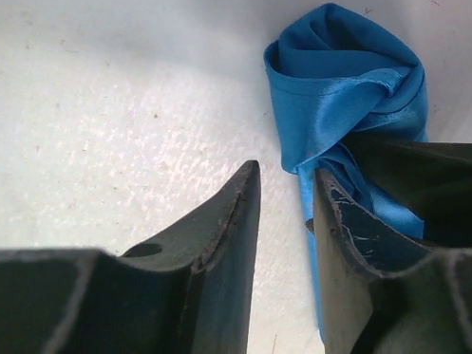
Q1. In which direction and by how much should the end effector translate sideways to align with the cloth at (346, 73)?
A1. Relative to the jaws, the side-to-side position of the cloth is 2.5 cm to the right.

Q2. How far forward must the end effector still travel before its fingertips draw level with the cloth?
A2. Only counting the approach direction, the cloth is forward of the fingertip plane by 3.8 cm.

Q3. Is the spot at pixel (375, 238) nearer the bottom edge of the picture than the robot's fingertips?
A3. Yes.

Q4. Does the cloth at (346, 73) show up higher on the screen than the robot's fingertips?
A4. Yes.

